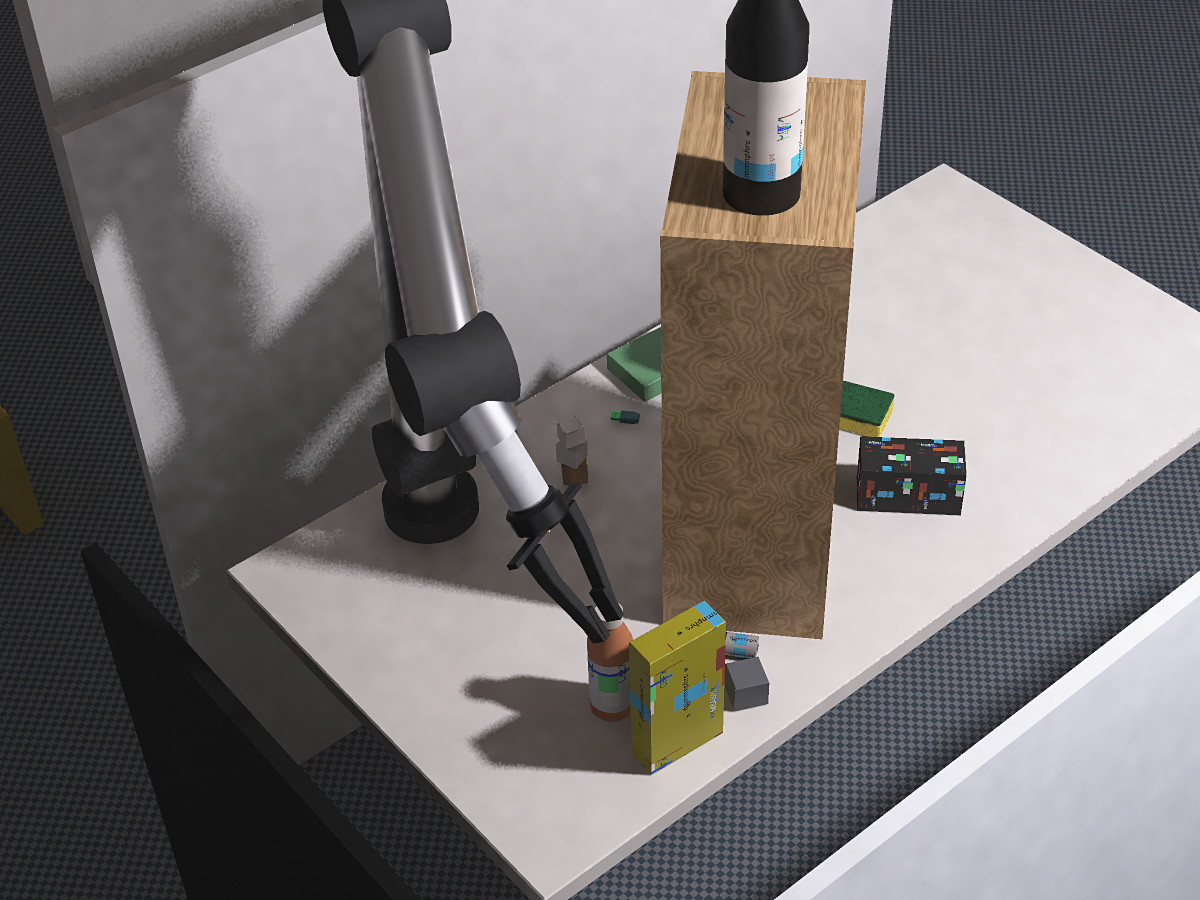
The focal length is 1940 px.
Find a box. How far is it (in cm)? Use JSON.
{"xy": [911, 475], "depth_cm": 230.9}
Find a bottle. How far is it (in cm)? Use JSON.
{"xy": [610, 672], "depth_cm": 207.6}
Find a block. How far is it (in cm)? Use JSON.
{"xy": [570, 432], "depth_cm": 235.0}
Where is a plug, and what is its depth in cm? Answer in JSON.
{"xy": [626, 417], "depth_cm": 247.8}
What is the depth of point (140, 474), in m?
3.31
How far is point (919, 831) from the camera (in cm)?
173.2
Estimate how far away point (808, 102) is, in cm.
200.5
